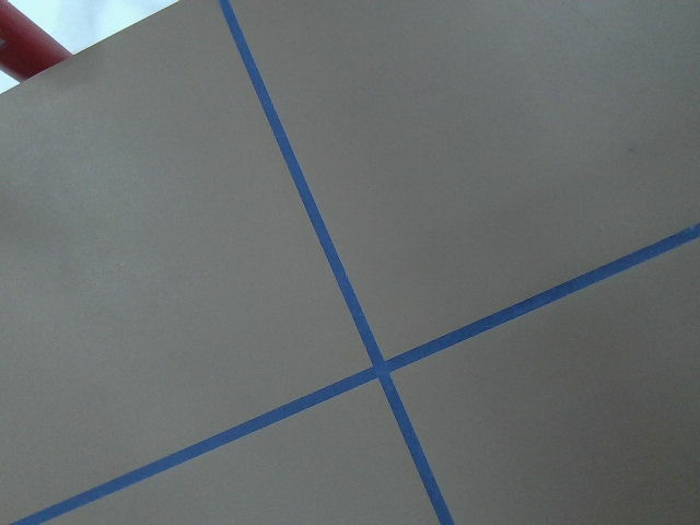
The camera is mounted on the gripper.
<question>Measure the point at (465, 327) to the point at (330, 243), straight line. (in centimeters)</question>
<answer>13.3</answer>
<question>How far away from the viewer does the point at (330, 243) sit? (in centimeters)</question>
<answer>44.0</answer>
<question>Checking: how far is the point at (416, 336) from the point at (592, 108)? (in centimeters)</question>
<answer>23.9</answer>
<question>Along the viewing direction, how far away is the point at (348, 287)? (in centimeters)</question>
<answer>43.2</answer>
<question>How far is the point at (125, 416) from where the picture was taken? (in centimeters)</question>
<answer>44.5</answer>
<question>what depth is the point at (465, 327) at
(in centimeters)</question>
<answer>41.4</answer>
<question>Can you tell how far the point at (592, 108) is from the camera? (in centimeters)</question>
<answer>42.3</answer>
